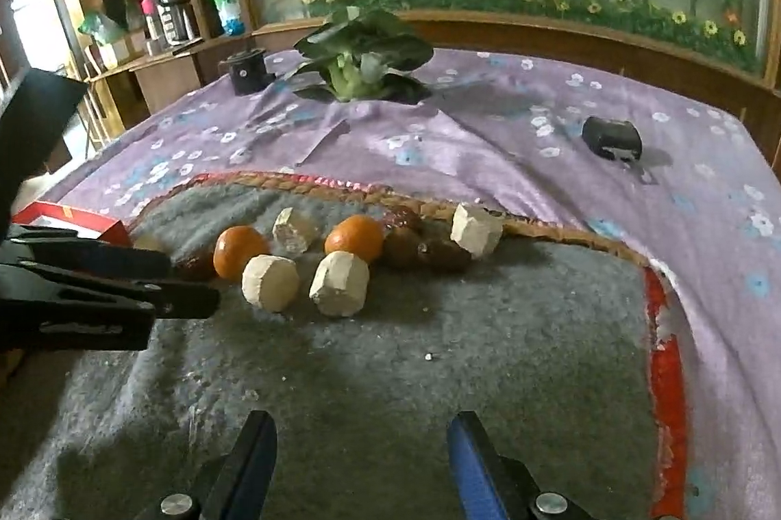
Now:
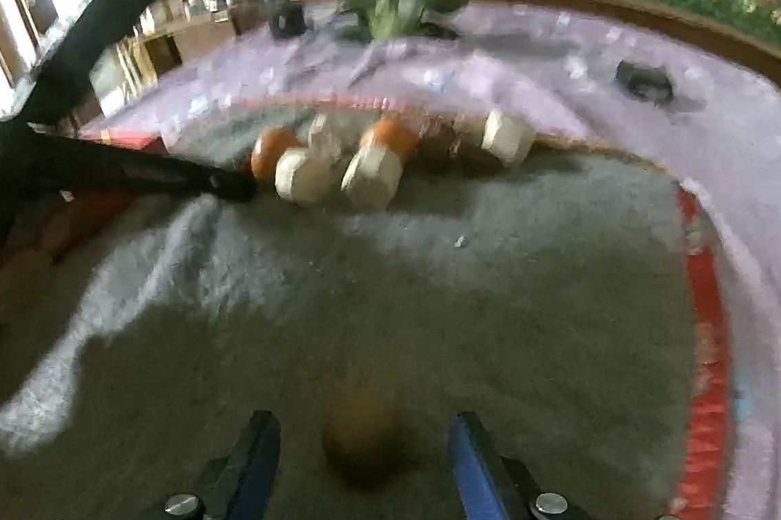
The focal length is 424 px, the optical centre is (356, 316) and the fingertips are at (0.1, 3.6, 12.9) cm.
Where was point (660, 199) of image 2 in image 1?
[628, 292]
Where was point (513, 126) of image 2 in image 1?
[480, 225]
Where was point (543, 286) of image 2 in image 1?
[516, 402]
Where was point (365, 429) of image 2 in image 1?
out of view
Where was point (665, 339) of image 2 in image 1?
[631, 451]
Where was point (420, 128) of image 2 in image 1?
[387, 222]
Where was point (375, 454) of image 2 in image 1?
out of view
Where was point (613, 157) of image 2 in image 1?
[582, 245]
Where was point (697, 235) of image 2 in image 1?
[663, 328]
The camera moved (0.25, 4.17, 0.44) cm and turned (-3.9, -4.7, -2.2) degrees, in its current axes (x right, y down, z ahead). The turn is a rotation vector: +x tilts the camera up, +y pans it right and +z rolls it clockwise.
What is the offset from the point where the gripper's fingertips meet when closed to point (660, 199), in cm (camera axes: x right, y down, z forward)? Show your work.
Match in image 1: (628, 292)
Lens distortion: too large to triangulate
Depth by eye ≈ 17.5 cm
Right of the camera ≈ 16.0 cm
Down from the camera ≈ -6.2 cm
Offset = (right, down, depth) − fingertips = (16.0, -6.2, 17.5) − (0.1, 3.6, 12.9) = (15.9, -9.8, 4.6) cm
Would the fingertips close on that exact spot? no
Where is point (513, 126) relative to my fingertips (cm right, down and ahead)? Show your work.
Match in image 1: (480, 225)
Lens distortion: too large to triangulate
Depth by eye ≈ 20.9 cm
Right of the camera ≈ 8.8 cm
Down from the camera ≈ -10.7 cm
Offset = (right, down, depth) − fingertips = (8.8, -10.7, 20.9) − (0.1, 3.6, 12.9) = (8.7, -14.3, 8.0) cm
Would the fingertips close on that exact spot? no
